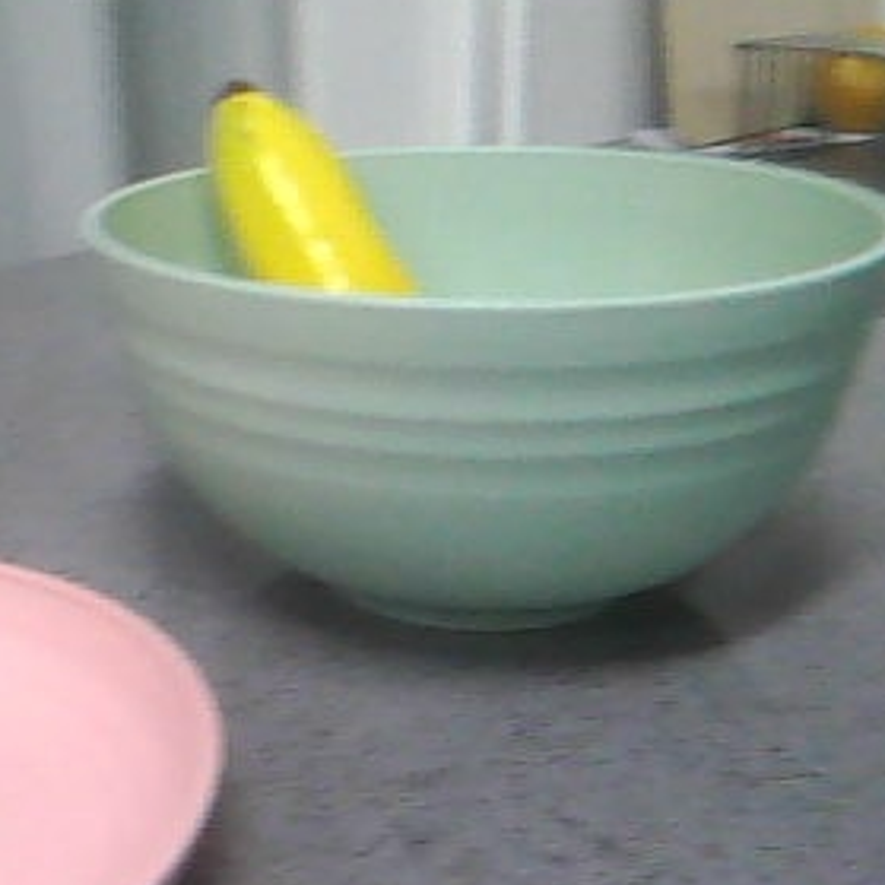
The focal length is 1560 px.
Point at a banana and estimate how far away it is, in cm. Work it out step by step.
Position in the image: (293, 207)
Endpoints: (232, 239), (347, 172)
Apparent size = √((347 − 232)² + (239 − 172)²) = 133 px
Real size ≈ 3.8 cm
Distance from the camera = focal length × real size ÷ apparent size = 1560 × 3.8 ÷ 133 = 44.6 cm
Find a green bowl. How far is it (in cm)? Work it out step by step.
Position in the image: (518, 445)
Endpoints: (141, 386), (845, 386)
Apparent size = 845 − 141 = 704 px
Real size ≈ 15.8 cm
Distance from the camera = focal length × real size ÷ apparent size = 1560 × 15.8 ÷ 704 = 35.0 cm
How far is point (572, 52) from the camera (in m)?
1.004
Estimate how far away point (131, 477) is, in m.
0.510
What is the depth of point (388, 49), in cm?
90.5
